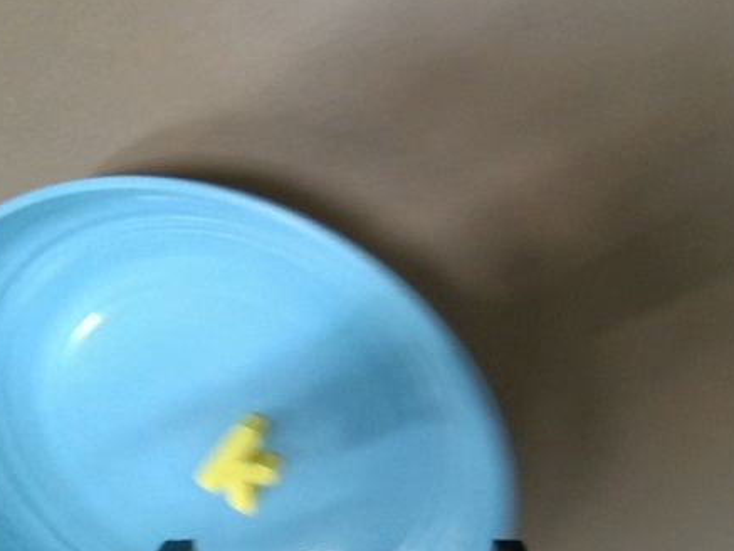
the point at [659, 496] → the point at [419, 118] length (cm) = 14.2
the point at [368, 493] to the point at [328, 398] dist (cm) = 3.7
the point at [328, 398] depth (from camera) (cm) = 20.2
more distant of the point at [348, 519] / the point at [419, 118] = point at [348, 519]
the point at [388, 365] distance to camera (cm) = 19.1
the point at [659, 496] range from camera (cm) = 20.4
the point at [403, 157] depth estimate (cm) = 17.8
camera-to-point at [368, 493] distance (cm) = 21.2
